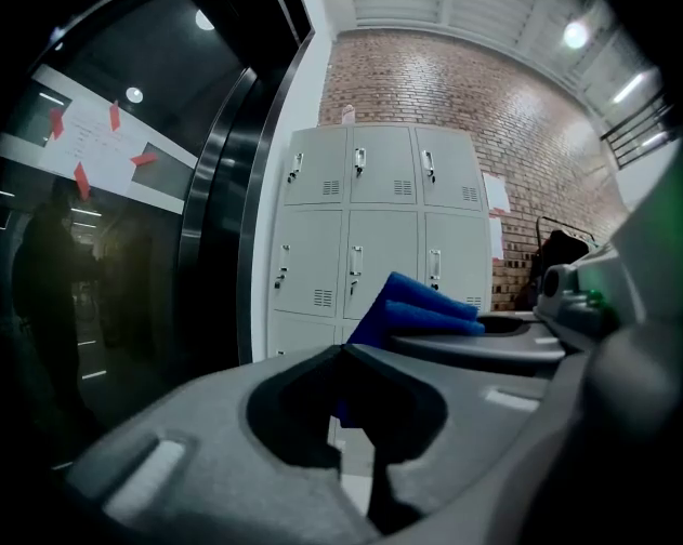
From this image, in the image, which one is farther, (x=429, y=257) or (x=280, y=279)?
(x=280, y=279)

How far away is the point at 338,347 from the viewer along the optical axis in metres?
0.104

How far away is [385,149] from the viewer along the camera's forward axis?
0.590 metres

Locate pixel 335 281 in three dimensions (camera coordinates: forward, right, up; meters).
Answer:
(0.602, -0.024, -0.034)

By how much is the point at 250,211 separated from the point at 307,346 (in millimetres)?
554

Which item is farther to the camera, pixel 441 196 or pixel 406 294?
pixel 441 196

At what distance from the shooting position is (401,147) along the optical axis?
22.77 inches

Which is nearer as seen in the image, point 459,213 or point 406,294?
point 406,294

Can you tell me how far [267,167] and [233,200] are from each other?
0.810 ft

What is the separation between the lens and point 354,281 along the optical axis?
0.587 meters

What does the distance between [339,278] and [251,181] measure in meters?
0.485

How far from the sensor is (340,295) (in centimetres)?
59.6

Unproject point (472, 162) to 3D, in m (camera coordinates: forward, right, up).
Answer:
(0.517, 0.576, 0.482)

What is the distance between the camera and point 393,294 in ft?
0.333

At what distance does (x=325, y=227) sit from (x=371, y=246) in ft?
0.635

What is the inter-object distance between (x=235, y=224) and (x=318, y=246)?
0.311 metres

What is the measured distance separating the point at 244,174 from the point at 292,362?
2.198 ft

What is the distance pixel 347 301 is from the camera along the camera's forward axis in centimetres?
59.0

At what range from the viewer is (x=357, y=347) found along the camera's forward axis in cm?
10.0

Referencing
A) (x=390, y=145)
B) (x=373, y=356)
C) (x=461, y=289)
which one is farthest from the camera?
(x=390, y=145)

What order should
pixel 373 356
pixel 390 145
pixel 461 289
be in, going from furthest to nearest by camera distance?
pixel 390 145
pixel 461 289
pixel 373 356

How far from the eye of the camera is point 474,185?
0.516m

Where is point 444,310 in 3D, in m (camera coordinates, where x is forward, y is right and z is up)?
(0.088, 0.062, -0.024)
